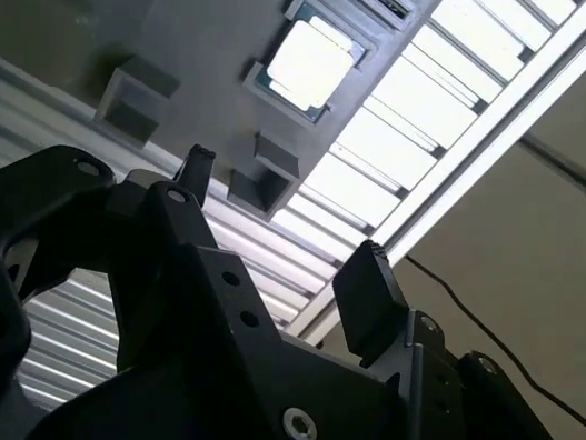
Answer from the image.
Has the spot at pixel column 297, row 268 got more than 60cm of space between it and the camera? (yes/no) No.
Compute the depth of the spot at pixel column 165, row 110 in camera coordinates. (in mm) ~290mm.
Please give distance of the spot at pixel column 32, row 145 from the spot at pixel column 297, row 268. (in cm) ~22.1cm.
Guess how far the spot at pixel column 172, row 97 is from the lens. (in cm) ~28.6cm.
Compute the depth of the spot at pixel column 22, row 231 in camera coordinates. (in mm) ~73mm.
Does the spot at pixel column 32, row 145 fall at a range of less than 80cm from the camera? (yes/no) Yes.
